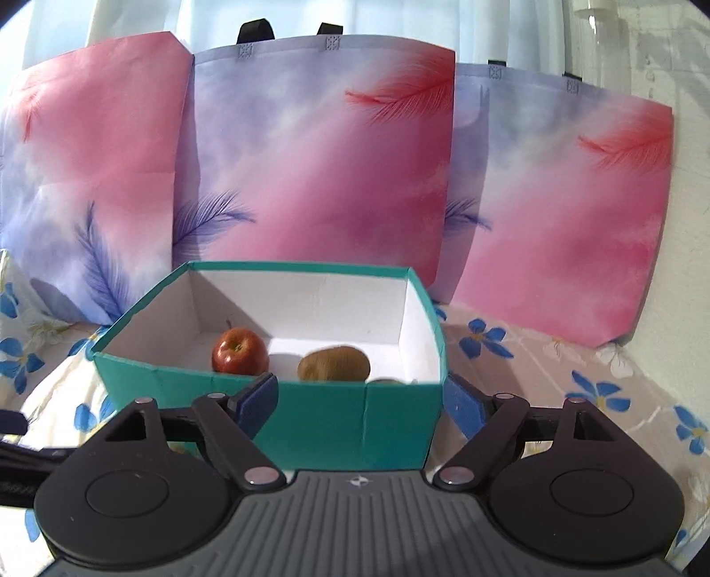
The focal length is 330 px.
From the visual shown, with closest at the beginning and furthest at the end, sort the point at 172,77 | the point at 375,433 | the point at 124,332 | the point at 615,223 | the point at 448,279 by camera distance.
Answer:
the point at 375,433, the point at 124,332, the point at 172,77, the point at 615,223, the point at 448,279

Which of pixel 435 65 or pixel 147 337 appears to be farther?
pixel 435 65

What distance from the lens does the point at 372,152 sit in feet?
1.291

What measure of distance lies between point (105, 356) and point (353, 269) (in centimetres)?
27.8

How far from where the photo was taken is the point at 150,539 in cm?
3.4

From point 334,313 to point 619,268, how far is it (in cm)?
41.7

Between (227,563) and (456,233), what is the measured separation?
51.5 centimetres

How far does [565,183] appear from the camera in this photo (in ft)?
1.287

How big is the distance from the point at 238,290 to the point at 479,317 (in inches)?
14.25

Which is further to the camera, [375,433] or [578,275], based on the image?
[578,275]

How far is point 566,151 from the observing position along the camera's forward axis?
375 millimetres

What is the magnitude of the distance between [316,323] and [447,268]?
23.4 centimetres

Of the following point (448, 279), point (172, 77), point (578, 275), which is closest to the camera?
point (172, 77)

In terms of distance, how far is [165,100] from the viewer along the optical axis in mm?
340

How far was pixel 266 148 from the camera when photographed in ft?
1.273

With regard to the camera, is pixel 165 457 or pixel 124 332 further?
pixel 124 332

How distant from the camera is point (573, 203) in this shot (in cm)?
39.3

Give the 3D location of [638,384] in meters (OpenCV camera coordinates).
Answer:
(0.402, 0.121, 0.339)

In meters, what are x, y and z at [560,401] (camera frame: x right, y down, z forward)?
(0.242, 0.120, 0.331)

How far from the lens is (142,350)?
28.5 cm

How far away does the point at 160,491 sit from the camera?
45 millimetres

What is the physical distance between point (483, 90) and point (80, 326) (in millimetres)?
739

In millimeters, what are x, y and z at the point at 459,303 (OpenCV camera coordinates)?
(166, 4, 534)
